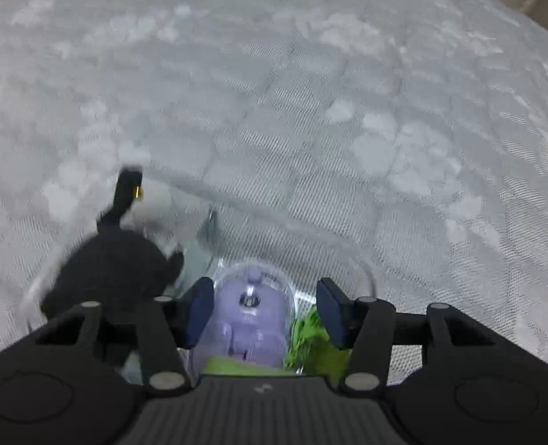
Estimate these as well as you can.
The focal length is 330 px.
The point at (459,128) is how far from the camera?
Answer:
12.7 inches
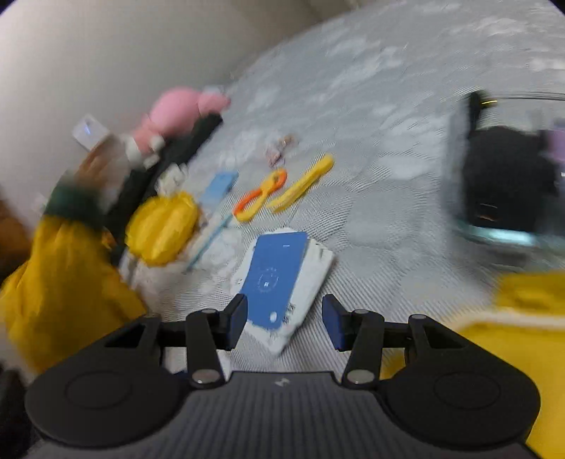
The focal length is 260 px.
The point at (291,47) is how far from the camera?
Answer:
36.4 inches
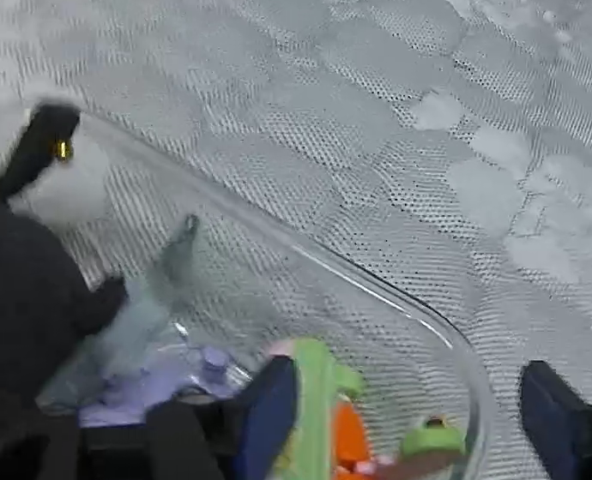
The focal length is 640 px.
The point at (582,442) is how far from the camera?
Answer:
3.5 inches
